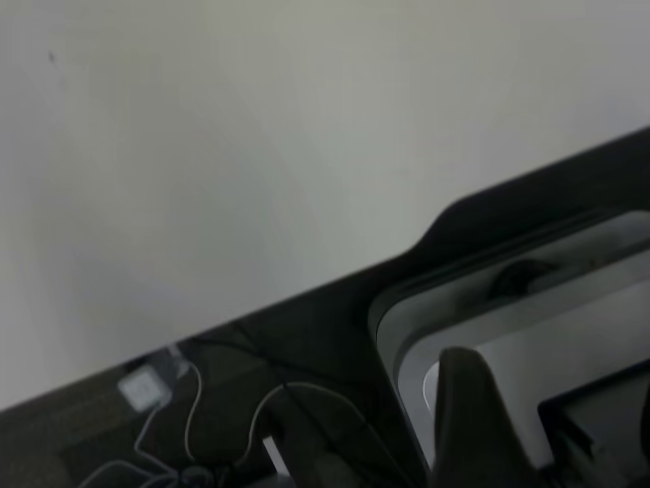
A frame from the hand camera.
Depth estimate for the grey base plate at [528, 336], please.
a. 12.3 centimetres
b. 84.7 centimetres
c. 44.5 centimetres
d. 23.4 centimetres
b
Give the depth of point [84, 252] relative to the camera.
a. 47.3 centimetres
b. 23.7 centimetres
a
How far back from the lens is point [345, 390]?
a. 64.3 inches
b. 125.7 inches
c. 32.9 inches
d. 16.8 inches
a
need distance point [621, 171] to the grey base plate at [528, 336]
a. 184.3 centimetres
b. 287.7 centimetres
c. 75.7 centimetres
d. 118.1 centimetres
c
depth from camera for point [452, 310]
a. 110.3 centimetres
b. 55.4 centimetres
a
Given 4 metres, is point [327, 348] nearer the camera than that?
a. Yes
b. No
a
